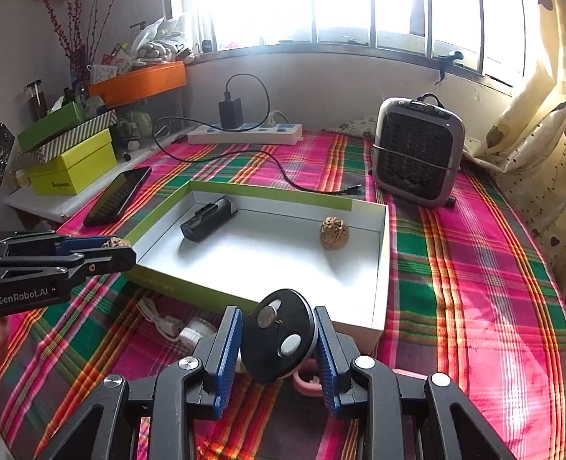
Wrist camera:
Which has more distance from the camera: the round black disc at (277, 340) or the small grey heater at (417, 152)?
Answer:
the small grey heater
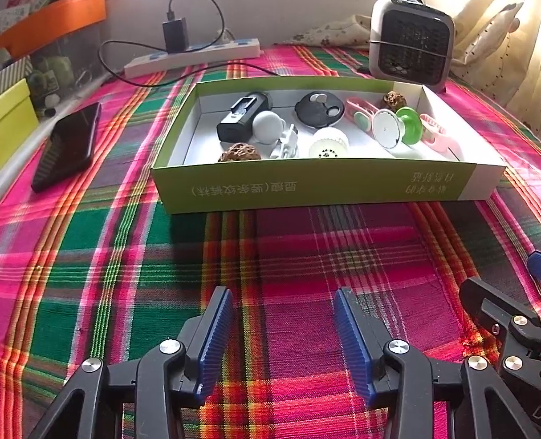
Which has more distance from the camera: the spot at (332, 424) or the green box at (319, 188)?
Answer:
the green box at (319, 188)
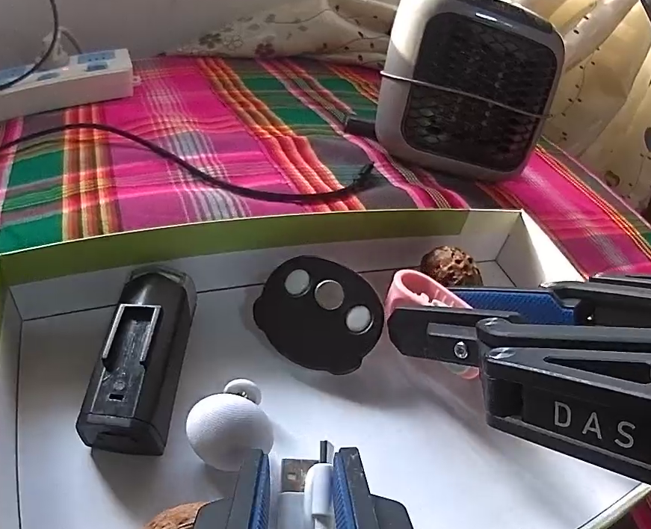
Which has more distance from the camera: the knob at (226, 427) or the white tray at (449, 471)?
Answer:
the white tray
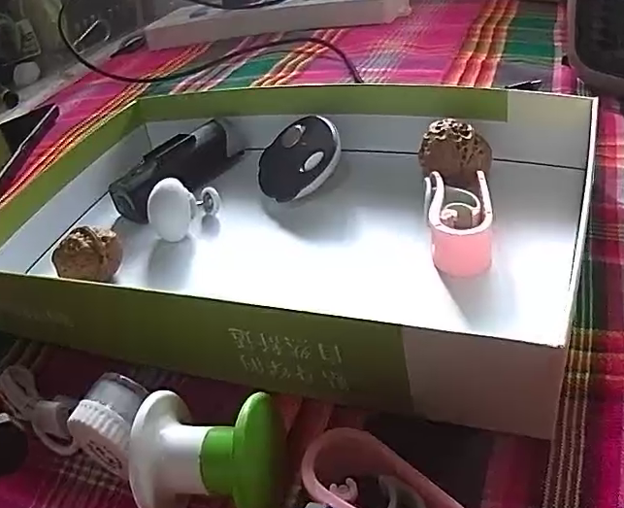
Which has more distance from the camera: the power strip at (287, 12) or the spot at (141, 456)?
Answer:
the power strip at (287, 12)
